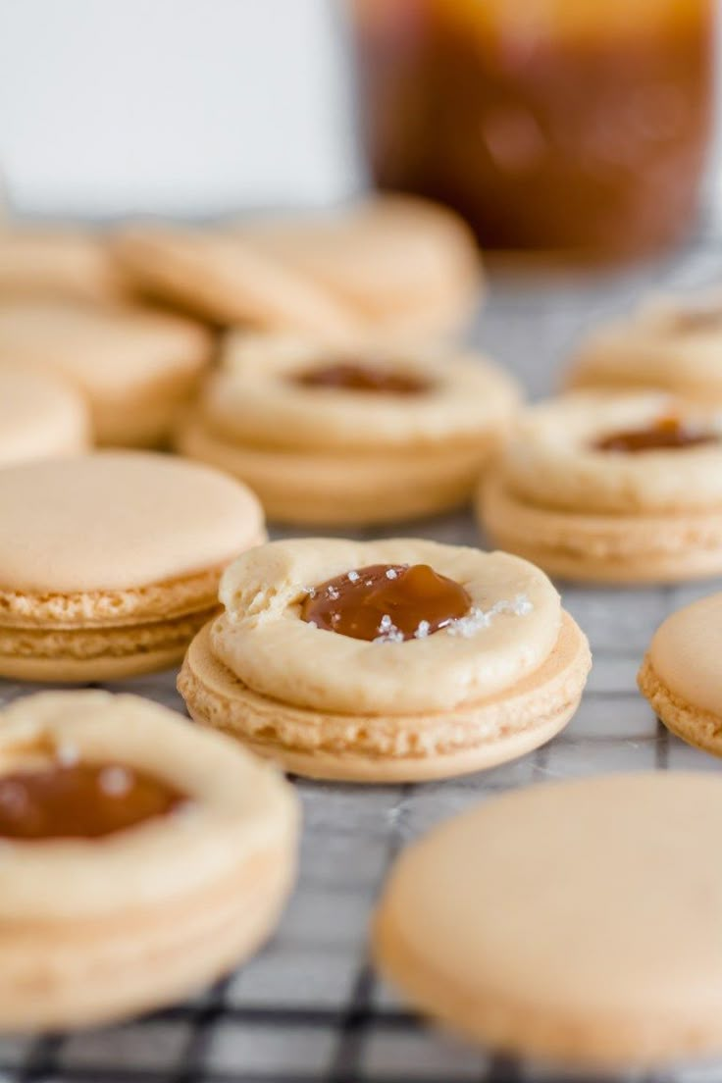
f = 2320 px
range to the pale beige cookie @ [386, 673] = 24.2 centimetres
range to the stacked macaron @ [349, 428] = 31.7 centimetres
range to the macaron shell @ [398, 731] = 24.3 centimetres
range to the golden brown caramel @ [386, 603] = 25.2 centimetres
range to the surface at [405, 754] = 24.3 centimetres
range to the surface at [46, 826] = 21.5 centimetres
